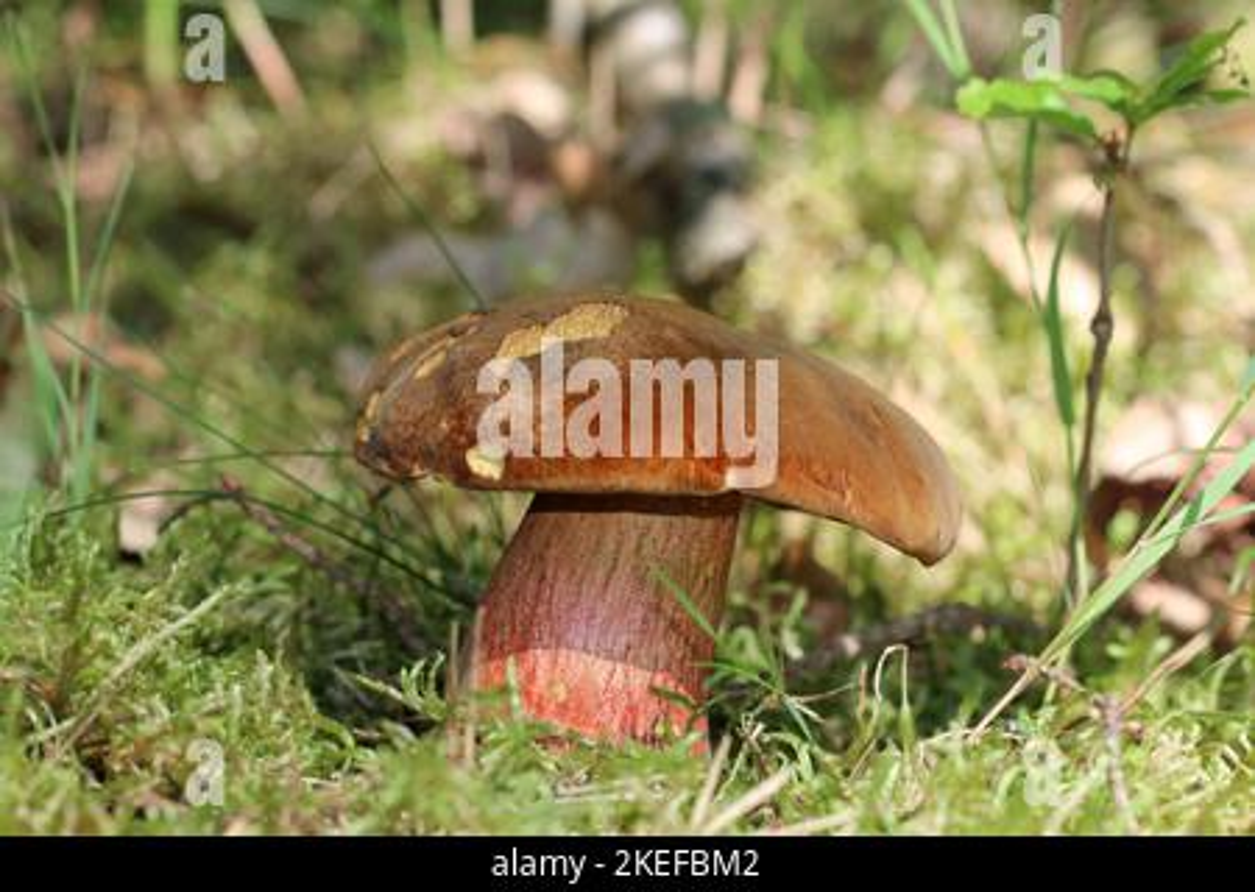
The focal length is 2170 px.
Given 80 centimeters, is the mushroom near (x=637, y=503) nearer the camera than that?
Yes
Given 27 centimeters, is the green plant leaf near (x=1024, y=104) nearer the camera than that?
No
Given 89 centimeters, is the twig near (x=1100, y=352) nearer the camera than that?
Yes
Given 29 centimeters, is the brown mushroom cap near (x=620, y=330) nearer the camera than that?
No
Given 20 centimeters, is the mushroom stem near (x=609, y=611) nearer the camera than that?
No
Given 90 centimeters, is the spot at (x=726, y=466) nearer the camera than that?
Yes
